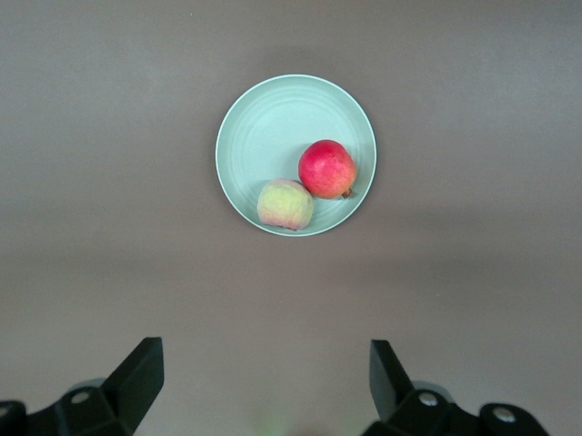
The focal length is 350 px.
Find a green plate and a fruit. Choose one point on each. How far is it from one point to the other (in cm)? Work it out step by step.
Green plate: at (287, 113), depth: about 49.8 cm
Fruit: at (328, 170), depth: about 44.9 cm
Offset in the image plane: about 10.3 cm
Depth offset = 49.8 - 44.9 = 4.9 cm
Total distance = sqrt(offset in the image plane^2 + depth offset^2) = sqrt(10.3^2 + 4.9^2) = 11.4 cm
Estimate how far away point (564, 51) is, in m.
0.478
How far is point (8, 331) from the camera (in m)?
0.590
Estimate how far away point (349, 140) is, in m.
0.505
